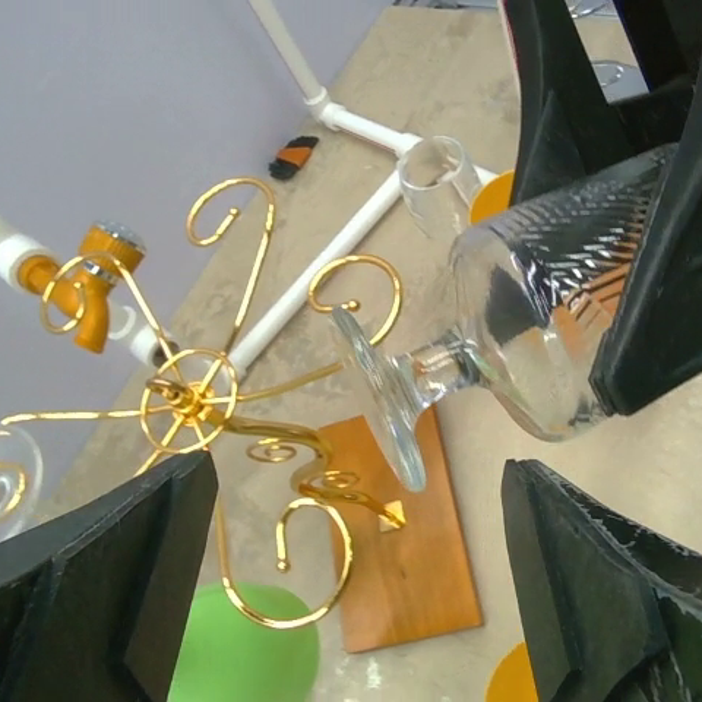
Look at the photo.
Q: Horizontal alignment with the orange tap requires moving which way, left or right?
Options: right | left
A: left
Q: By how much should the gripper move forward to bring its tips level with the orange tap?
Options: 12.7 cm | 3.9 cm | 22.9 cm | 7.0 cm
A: 22.9 cm
